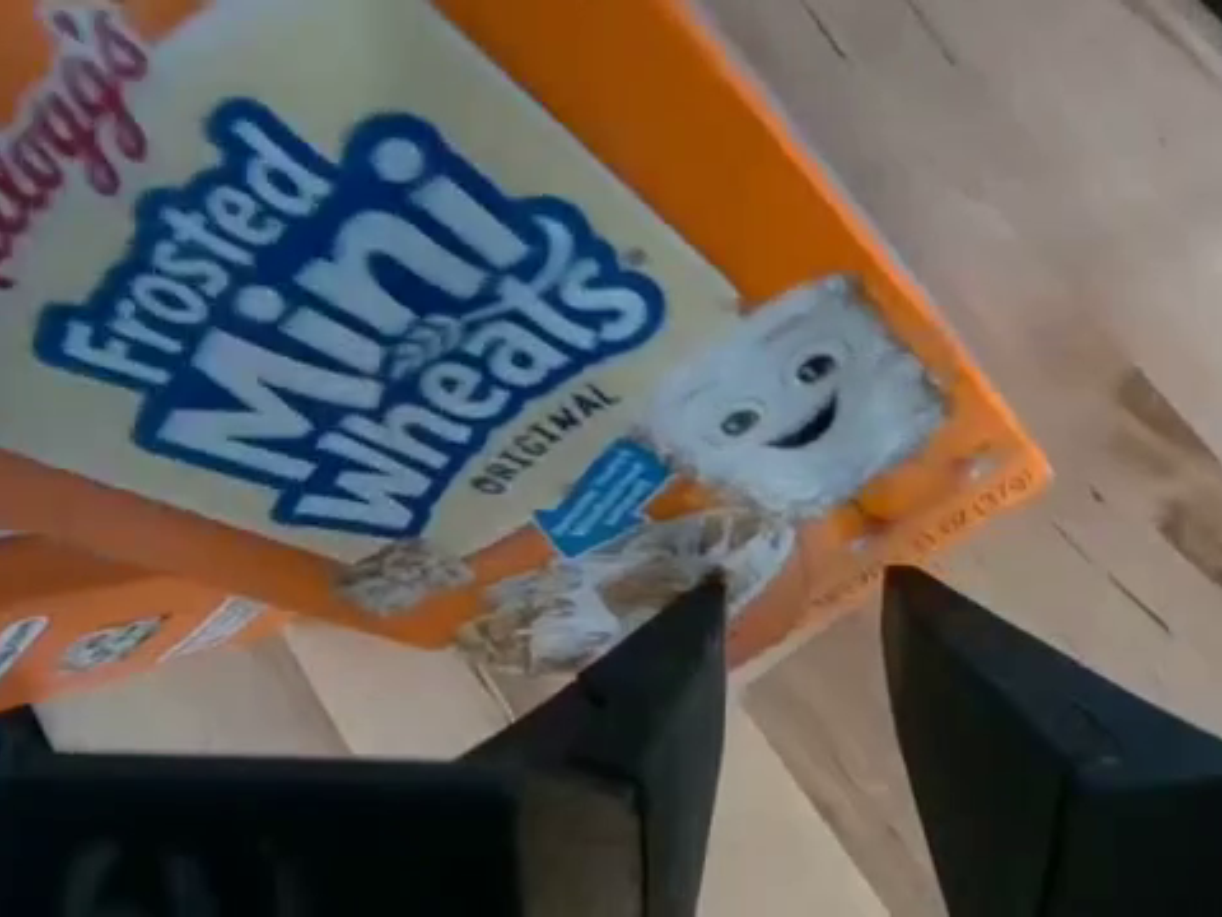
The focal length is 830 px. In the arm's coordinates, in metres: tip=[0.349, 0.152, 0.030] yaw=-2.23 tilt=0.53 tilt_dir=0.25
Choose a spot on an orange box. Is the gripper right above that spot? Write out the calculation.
Orange box: at (29, 620)
Spot straight below the gripper: (839, 577)
Offset right in the picture ≈ -0.101 m
Offset up in the picture ≈ -0.005 m
Picture right, in the arm's axes = (cos(yaw), sin(yaw)) = (cos(-2.23), sin(-2.23)) = (-0.612, -0.790)
Picture up, in the arm's axes = (-sin(yaw), cos(yaw)) = (0.790, -0.612)
Move = offset right × picture right + offset up × picture up = -0.101 × (-0.612, -0.790) + (-0.005) × (0.790, -0.612) = (0.058, 0.083) m
Goal = tip + move = (0.349, 0.152) + (0.058, 0.083) = (0.407, 0.235) m
Distance to move = √(0.058² + 0.083²) = 0.101 m
Lined up (within 0.02 m)? 0.101 ≥ 0.02, so no
